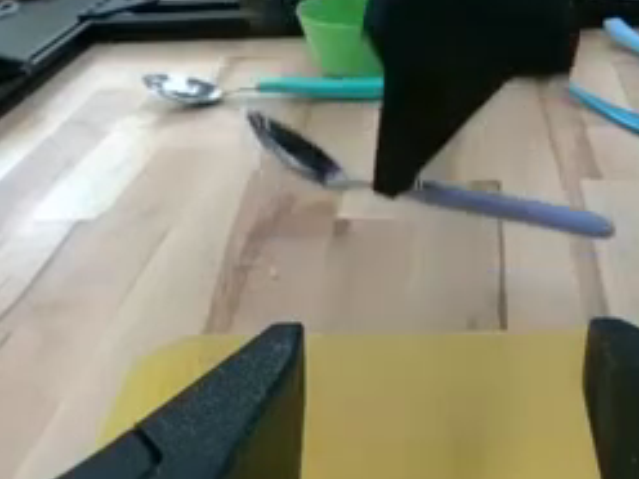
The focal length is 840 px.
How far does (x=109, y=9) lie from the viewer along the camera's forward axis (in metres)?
0.808

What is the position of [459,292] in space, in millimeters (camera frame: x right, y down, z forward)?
(65, 24, 382)

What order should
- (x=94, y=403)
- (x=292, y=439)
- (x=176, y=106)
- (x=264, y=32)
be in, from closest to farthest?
(x=292, y=439)
(x=94, y=403)
(x=176, y=106)
(x=264, y=32)

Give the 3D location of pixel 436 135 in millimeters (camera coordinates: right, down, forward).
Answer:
(47, -42, 331)

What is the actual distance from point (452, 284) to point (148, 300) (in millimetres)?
144

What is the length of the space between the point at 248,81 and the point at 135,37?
183 millimetres

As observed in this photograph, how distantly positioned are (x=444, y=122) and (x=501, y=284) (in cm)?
9.5

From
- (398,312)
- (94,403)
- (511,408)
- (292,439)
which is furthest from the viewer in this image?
(398,312)

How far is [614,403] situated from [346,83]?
0.520 m

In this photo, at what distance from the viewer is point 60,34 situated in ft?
2.491

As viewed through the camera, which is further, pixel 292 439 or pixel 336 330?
pixel 336 330

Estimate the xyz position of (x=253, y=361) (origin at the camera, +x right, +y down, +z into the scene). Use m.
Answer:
(-0.007, 0.013, 0.094)

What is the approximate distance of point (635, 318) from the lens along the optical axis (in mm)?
351

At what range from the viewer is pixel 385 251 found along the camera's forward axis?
1.379 feet

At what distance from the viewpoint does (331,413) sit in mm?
272

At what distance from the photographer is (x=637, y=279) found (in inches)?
14.76

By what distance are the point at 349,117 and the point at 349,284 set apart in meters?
0.206

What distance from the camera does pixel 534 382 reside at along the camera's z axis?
263 mm

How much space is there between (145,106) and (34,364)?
0.302 meters

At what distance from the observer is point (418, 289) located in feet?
1.272

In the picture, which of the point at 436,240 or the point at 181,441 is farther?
the point at 436,240

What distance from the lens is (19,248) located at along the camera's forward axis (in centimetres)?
45.8

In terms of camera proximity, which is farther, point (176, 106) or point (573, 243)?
point (176, 106)
